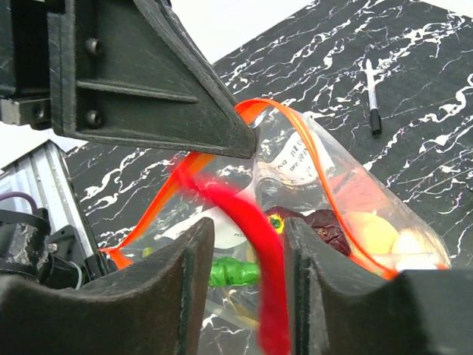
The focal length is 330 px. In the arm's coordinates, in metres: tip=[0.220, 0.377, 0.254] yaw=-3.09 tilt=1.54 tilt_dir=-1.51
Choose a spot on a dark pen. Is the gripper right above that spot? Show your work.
Dark pen: at (373, 114)
Spot straight below the gripper: (309, 341)
Error right in the image ≈ 0.123 m
Error up in the image ≈ 0.286 m
Image right, in the arm's axes = (cos(yaw), sin(yaw)) = (cos(-3.09), sin(-3.09)) = (-0.999, -0.052)
Image up, in the arm's axes = (-sin(yaw), cos(yaw)) = (0.052, -0.999)
Move = error right × image right + error up × image up = 0.123 × (-0.999, -0.052) + 0.286 × (0.052, -0.999) = (-0.108, -0.292) m
Target = tip + move = (0.220, 0.377) + (-0.108, -0.292) = (0.112, 0.085) m
Distance to move = √((-0.108)² + (-0.292)²) = 0.311 m
Lined up (within 0.02 m)? 0.311 ≥ 0.02, so no
